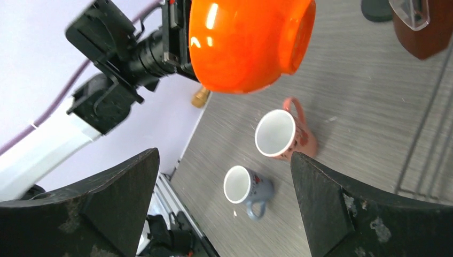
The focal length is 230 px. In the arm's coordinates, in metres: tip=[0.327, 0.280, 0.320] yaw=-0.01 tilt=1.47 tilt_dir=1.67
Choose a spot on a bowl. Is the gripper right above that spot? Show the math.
Bowl: at (245, 43)
Spot straight below the gripper: (378, 216)
Error right in the picture ≈ 0.039 m, ignoring height (the point only appears left of the landing spot because of the viewpoint)
Error up in the picture ≈ 0.057 m
Picture right, in the arm's axes = (cos(yaw), sin(yaw)) = (cos(-0.01), sin(-0.01)) = (1.000, -0.010)
Picture up, in the arm's axes = (-sin(yaw), cos(yaw)) = (0.010, 1.000)
Move = error right * picture right + error up * picture up = 0.039 * (1.000, -0.010) + 0.057 * (0.010, 1.000) = (0.040, 0.057) m
Goal = tip + move = (0.327, 0.280) + (0.040, 0.057) = (0.367, 0.337) m
Distance to move = sqrt(0.040^2 + 0.057^2) = 0.070 m
Lined up (within 0.02 m)? 0.070 >= 0.02, so no
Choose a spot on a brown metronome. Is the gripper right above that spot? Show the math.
Brown metronome: at (422, 27)
Spot straight below the gripper: (378, 216)
Error right in the picture ≈ 0.141 m
Error up in the picture ≈ 0.211 m
Picture right, in the arm's axes = (cos(yaw), sin(yaw)) = (cos(-0.01), sin(-0.01)) = (1.000, -0.010)
Picture up, in the arm's axes = (-sin(yaw), cos(yaw)) = (0.010, 1.000)
Move = error right * picture right + error up * picture up = 0.141 * (1.000, -0.010) + 0.211 * (0.010, 1.000) = (0.143, 0.210) m
Goal = tip + move = (0.327, 0.280) + (0.143, 0.210) = (0.470, 0.490) m
Distance to move = sqrt(0.143^2 + 0.210^2) = 0.254 m
Lined up (within 0.02 m)? 0.254 >= 0.02, so no
